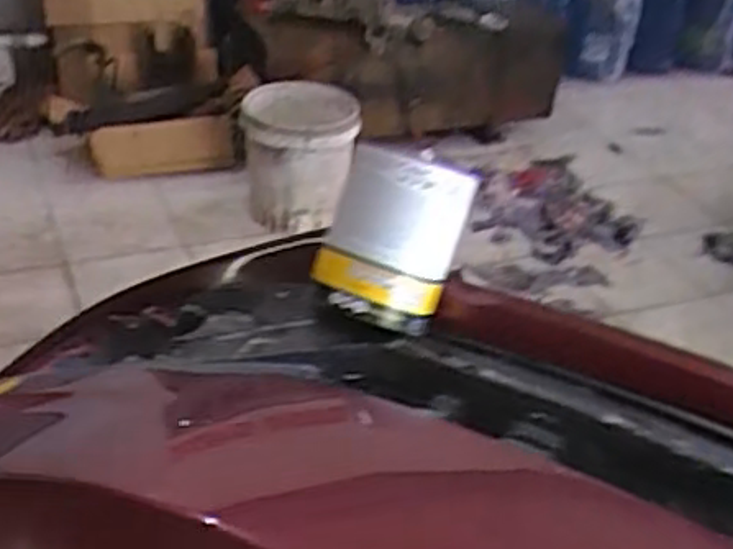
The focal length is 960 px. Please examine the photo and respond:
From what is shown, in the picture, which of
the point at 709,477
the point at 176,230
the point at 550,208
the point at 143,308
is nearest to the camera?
the point at 709,477

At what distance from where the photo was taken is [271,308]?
833 mm

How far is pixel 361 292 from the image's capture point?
28.54 inches

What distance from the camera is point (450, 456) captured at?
2.847ft

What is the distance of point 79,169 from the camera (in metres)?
2.62

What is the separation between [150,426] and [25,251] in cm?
167.3

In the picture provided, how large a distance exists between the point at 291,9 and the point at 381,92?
0.38 m

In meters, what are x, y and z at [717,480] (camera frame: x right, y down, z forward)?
(0.232, 0.137, 0.634)

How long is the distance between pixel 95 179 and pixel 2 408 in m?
1.95

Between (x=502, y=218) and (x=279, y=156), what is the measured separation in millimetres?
641

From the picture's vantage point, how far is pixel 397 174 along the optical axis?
715mm

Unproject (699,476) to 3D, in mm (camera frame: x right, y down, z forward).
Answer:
(222, 134, 639)

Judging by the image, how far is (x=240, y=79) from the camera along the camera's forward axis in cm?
278.8

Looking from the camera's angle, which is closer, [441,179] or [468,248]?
[441,179]

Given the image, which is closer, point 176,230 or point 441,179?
point 441,179

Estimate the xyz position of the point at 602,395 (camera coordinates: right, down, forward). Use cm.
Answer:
(17.3, 8.9, 70.2)

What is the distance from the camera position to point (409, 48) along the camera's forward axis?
290.0 centimetres

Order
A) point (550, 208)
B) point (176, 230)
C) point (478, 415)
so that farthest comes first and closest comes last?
point (550, 208), point (176, 230), point (478, 415)

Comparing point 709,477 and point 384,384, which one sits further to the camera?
point 384,384

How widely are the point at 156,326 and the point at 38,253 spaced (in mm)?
1486

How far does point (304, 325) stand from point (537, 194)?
2.14 metres

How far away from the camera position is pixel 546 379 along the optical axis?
2.345 ft

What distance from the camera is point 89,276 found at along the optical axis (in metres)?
2.34
